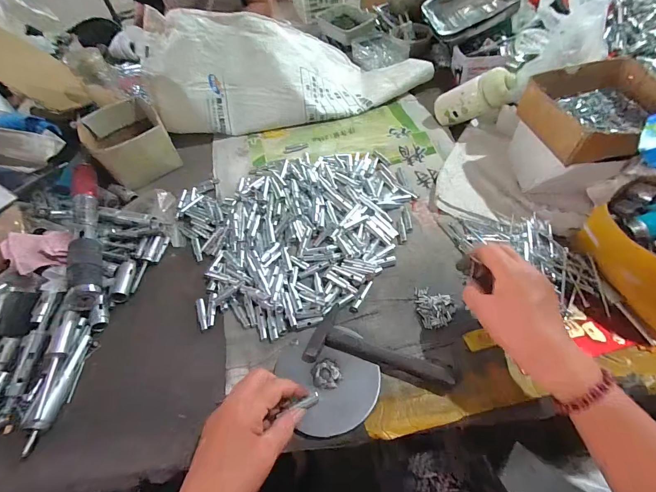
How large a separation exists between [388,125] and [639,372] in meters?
0.59

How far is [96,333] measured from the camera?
478mm

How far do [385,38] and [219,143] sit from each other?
62.6 centimetres

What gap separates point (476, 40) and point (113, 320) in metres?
0.97

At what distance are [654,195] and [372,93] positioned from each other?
556 millimetres

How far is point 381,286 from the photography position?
1.579 ft

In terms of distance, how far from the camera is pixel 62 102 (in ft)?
2.19

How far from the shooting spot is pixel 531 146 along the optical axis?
58.9 centimetres

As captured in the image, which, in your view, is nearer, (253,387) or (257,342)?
(253,387)

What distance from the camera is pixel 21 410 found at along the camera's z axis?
41.7cm

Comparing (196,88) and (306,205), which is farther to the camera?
(196,88)

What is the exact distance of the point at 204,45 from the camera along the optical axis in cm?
65.0

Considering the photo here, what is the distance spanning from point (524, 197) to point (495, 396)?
0.35 m

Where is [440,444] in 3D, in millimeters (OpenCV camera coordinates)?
(145, 256, 425)

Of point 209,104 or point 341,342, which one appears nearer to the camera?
point 341,342

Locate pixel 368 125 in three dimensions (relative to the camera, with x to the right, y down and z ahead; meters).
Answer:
(0.092, -0.272, 0.739)

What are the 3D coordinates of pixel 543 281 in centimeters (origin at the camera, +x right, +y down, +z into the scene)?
(21.2, 3.5, 32.1)

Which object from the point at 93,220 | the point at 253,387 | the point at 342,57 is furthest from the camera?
the point at 342,57

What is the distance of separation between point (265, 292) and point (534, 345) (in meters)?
0.32

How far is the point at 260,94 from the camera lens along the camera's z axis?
71.8cm

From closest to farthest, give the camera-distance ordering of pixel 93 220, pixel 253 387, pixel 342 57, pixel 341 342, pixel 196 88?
1. pixel 253 387
2. pixel 341 342
3. pixel 93 220
4. pixel 196 88
5. pixel 342 57

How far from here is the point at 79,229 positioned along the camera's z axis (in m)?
0.52

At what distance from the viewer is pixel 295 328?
44.4 cm
